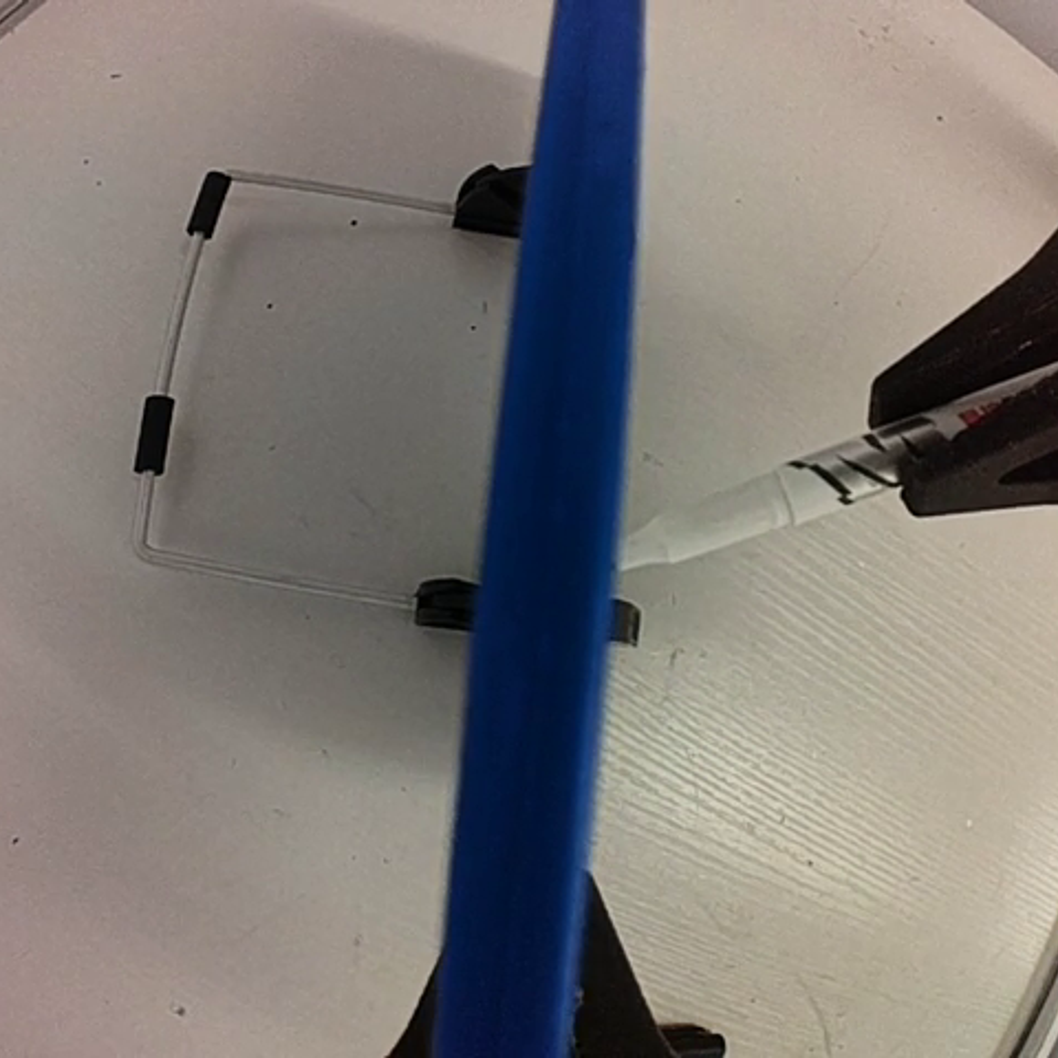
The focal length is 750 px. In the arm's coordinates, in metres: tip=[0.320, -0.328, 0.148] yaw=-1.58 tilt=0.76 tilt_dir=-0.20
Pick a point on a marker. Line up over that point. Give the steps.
Marker: pixel (858, 468)
Where the gripper would land: (462, 802)
Gap right in the image ≈ 0.049 m
Gap up in the image ≈ 0.061 m
Image right, in the arm's axes = (cos(yaw), sin(yaw)) = (cos(-1.58), sin(-1.58)) = (-0.009, -1.000)
Image up, in the arm's axes = (-sin(yaw), cos(yaw)) = (1.000, -0.009)
Move = gap right * image right + gap up * image up = 0.049 * (-0.009, -1.000) + 0.061 * (1.000, -0.009) = (0.061, -0.050) m
Target = tip + move = (0.320, -0.328) + (0.061, -0.050) = (0.381, -0.378) m
Length of the move = sqrt(0.061^2 + (-0.050)^2) = 0.079 m
Lined up before the move (within 0.02 m)? 0.079 >= 0.02, so no
